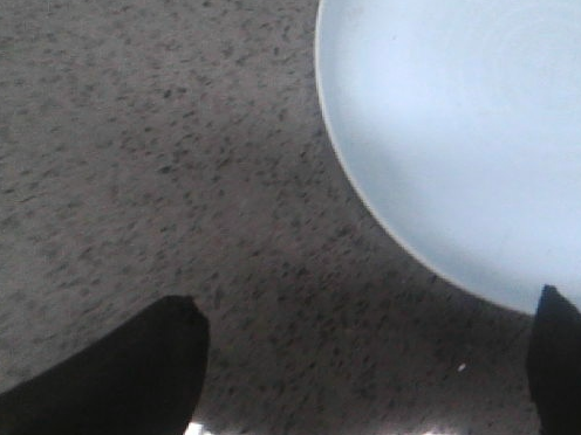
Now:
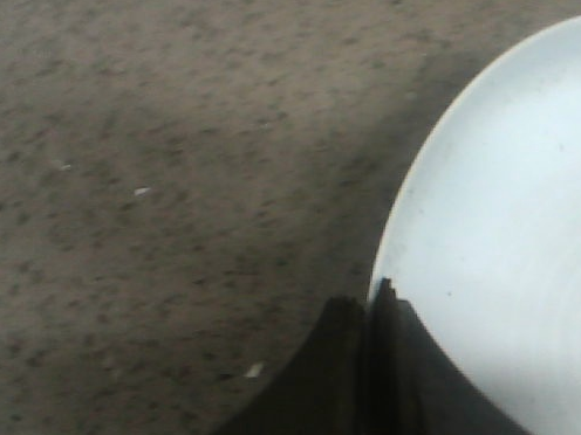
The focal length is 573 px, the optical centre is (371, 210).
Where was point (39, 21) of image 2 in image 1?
out of view
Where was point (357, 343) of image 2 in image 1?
on the gripper
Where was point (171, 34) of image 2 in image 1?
out of view
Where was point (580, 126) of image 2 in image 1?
out of view
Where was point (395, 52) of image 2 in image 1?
out of view
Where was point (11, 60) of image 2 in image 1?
out of view
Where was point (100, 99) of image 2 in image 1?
out of view
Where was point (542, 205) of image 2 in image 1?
out of view
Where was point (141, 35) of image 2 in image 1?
out of view
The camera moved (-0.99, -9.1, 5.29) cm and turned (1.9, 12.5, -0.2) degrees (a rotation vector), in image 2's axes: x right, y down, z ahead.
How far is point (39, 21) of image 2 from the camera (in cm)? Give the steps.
Match in image 1: out of view, so can't triangulate
Estimated depth ~ 17.5 cm
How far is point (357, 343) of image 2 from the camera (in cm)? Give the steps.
Match in image 1: it moves with the camera, so can't triangulate
Estimated depth ~ 10.4 cm
